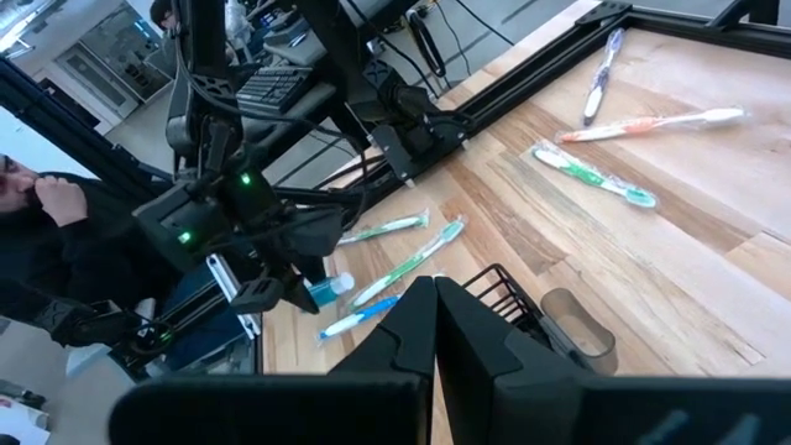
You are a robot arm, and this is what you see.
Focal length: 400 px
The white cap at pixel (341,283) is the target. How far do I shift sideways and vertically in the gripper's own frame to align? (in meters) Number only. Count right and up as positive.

[-0.085, -0.212]

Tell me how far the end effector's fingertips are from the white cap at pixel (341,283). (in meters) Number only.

0.449

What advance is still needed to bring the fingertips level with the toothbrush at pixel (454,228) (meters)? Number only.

0.393

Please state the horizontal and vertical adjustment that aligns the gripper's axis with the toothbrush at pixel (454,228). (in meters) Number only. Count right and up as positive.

[0.064, -0.133]

